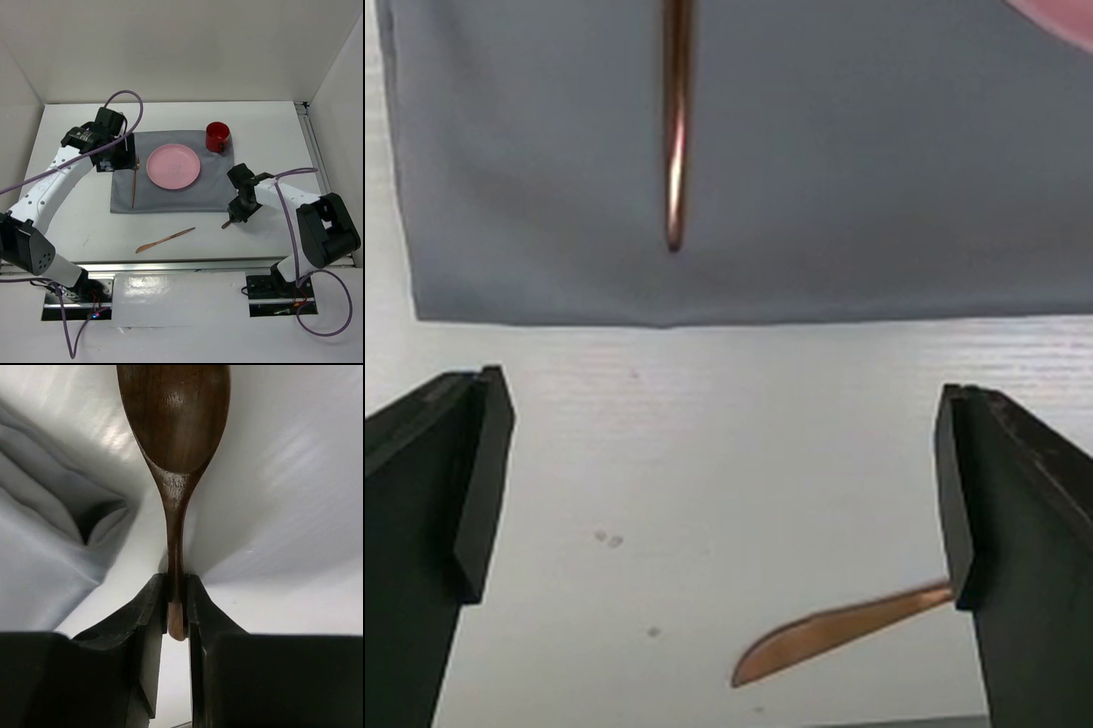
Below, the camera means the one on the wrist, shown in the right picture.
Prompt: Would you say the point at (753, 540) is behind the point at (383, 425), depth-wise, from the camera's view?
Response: Yep

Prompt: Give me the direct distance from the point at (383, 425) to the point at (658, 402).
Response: Around 9.2 inches.

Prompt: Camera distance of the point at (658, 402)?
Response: It's roughly 14.1 inches from the lens.

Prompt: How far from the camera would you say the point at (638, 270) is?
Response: Depth: 13.1 inches.

